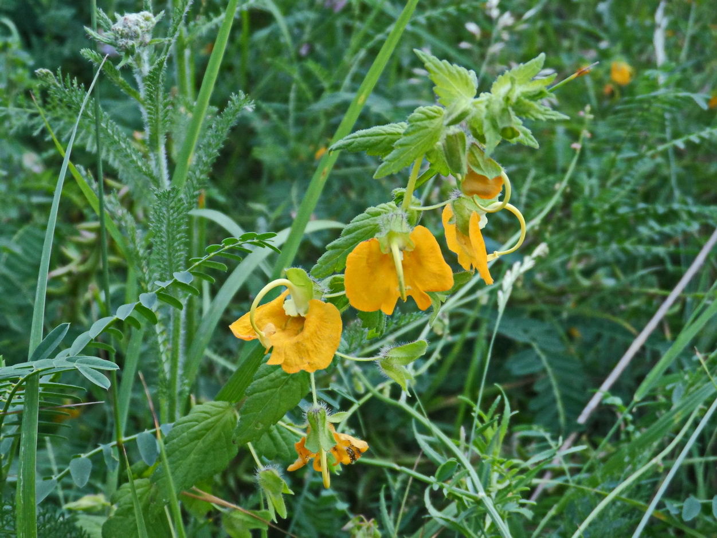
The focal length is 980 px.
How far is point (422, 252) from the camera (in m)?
0.24
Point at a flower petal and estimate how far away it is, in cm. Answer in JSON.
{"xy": [425, 268], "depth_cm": 23.7}
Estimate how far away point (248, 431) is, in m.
0.25
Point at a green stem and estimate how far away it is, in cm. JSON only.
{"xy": [411, 184], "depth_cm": 23.5}
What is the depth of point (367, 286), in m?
0.23
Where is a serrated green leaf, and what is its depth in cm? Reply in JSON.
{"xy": [197, 447], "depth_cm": 25.9}
